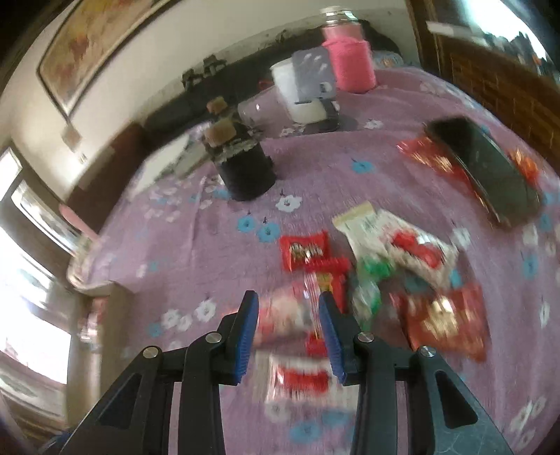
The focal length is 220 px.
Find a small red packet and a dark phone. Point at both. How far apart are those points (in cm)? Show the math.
Small red packet: pixel (298, 250), depth ≈ 16.4 cm
Dark phone: pixel (454, 134), depth ≈ 16.5 cm
Gap in the image plane ≈ 22.0 cm
Depth gap = 16.5 − 16.4 = 0.1 cm
Straight-line distance = √(gap in the image plane² + depth gap²) = √(22.0² + 0.1²) = 22.0 cm
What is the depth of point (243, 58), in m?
0.97
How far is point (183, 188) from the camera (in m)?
0.34
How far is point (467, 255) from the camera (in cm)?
12.1
